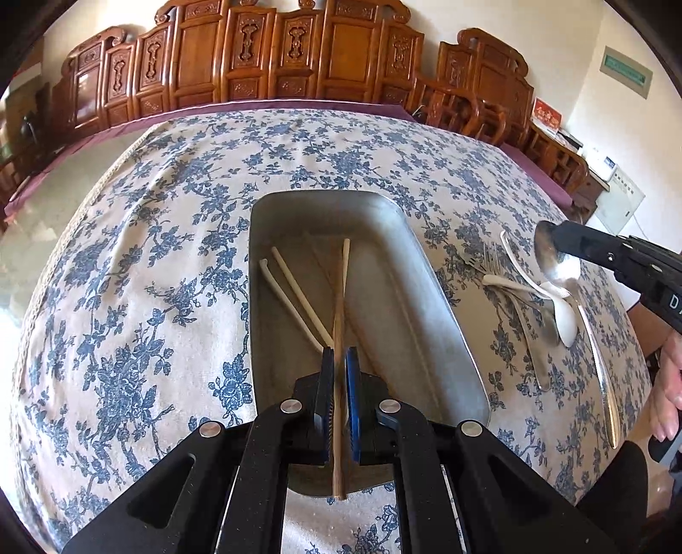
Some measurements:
Estimate how far from the lens the brown wooden chopstick located at (339, 307) is. Measure in centimeters. No need to be exact.
20
What is the distance between the camera and the blue-flowered cloth located at (141, 273), in centimeters? No need to be exact.
20
farther from camera: the metal spoon located at (559, 264) than the metal tray located at (426, 294)? (yes/no)
no
which one closer to camera, the point at (338, 171) or the point at (403, 330)?
point at (403, 330)
Work out how far the brown wooden chopstick located at (339, 307) is from the metal spoon located at (559, 264). Measure in centimeters. No need to be exact.
16
Which has the larger distance to the camera, the point at (319, 117) or the point at (547, 421)?
point at (319, 117)
nearer the camera? the point at (399, 130) or the point at (389, 230)
point at (389, 230)
What distance separates the point at (408, 140) from the camera, in centimeters? No need to be exact.
47
